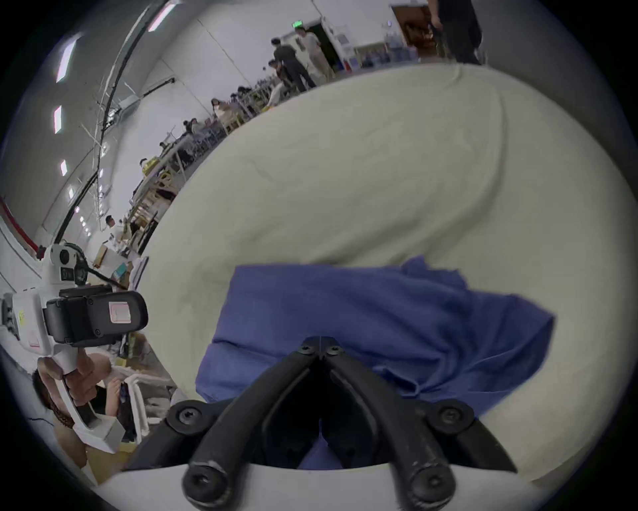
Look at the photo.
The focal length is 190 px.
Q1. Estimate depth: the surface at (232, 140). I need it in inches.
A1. 38.3

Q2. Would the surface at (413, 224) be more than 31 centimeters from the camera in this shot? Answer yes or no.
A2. No.

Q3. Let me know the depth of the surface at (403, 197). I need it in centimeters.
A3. 20.4

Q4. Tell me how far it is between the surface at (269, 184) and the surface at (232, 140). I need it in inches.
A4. 37.5

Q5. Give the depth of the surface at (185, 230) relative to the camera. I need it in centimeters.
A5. 49.1

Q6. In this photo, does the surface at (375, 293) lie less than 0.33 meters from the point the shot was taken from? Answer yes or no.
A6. Yes.

